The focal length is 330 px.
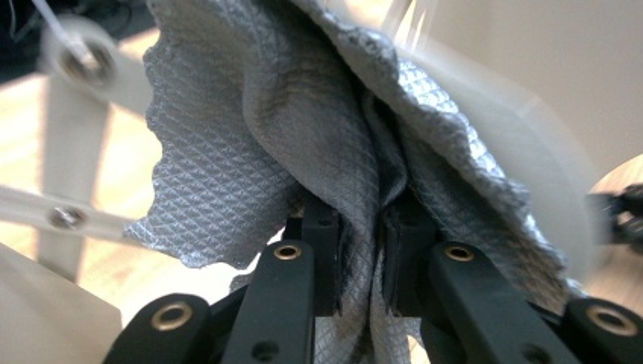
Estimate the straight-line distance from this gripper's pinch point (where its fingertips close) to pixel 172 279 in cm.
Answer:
13.7

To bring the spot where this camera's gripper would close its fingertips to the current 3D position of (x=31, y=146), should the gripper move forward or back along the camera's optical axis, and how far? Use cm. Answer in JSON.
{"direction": "forward", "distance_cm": 13.8}

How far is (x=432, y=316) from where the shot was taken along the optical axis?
0.236ft

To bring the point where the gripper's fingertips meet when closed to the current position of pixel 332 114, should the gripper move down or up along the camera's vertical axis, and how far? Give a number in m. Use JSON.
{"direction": "up", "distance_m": 0.023}

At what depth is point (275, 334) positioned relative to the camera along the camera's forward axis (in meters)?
0.050

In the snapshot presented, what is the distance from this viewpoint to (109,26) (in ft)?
4.828

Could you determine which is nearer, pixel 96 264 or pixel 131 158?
pixel 96 264

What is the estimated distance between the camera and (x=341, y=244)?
3.26 inches

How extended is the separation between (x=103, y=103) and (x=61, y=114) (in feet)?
0.035

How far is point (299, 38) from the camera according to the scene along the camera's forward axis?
3.02 inches

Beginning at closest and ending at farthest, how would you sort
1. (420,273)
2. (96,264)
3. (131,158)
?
1. (420,273)
2. (96,264)
3. (131,158)

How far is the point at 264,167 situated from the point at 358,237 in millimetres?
32

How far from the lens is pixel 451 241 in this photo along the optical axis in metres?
0.074

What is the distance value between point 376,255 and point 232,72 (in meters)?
0.058

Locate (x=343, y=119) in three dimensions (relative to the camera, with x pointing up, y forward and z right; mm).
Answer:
(15, 81, 6)

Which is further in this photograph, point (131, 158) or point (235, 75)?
point (131, 158)

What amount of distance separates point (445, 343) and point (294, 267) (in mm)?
34

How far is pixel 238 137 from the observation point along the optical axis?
0.284 ft

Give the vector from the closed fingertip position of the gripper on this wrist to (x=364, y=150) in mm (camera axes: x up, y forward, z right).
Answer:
(14, -29, 1)

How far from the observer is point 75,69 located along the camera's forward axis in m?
0.080

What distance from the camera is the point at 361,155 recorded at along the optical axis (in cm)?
8.3

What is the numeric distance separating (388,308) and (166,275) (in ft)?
0.521

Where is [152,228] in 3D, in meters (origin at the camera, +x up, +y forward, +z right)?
(-0.013, 0.092, -0.047)

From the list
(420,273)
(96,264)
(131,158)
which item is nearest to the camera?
(420,273)

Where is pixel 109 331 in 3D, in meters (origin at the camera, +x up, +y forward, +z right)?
(-0.067, 0.146, -0.094)

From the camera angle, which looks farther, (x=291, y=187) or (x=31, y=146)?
(x=31, y=146)

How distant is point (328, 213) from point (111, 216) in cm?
8.5
